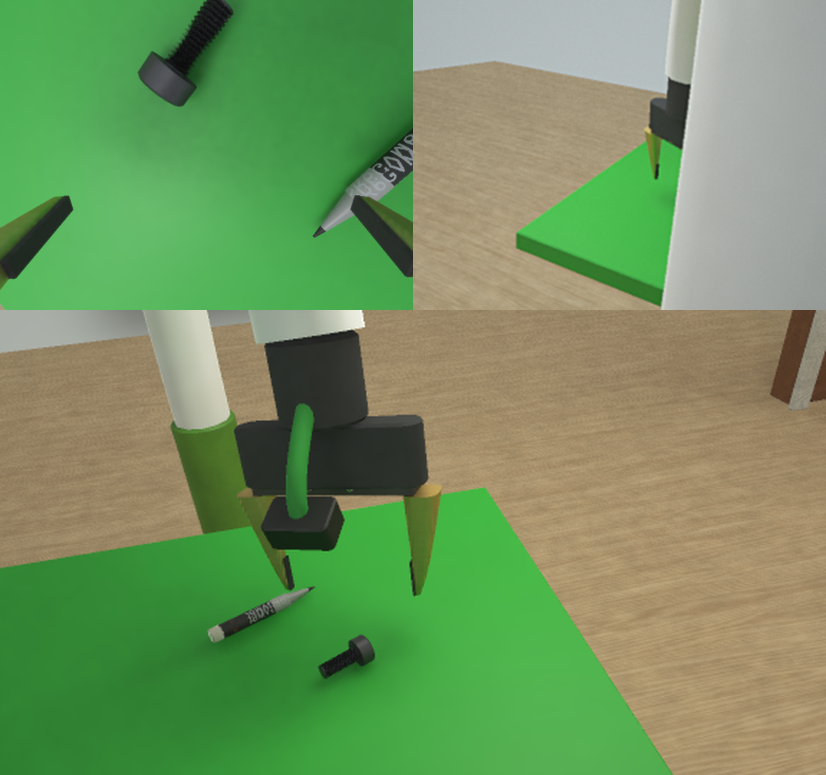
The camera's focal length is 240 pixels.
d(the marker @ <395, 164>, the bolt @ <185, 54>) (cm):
10
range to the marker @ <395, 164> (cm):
10
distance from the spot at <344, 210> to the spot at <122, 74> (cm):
12
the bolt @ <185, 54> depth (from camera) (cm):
9
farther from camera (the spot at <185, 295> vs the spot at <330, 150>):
spot at <185, 295>
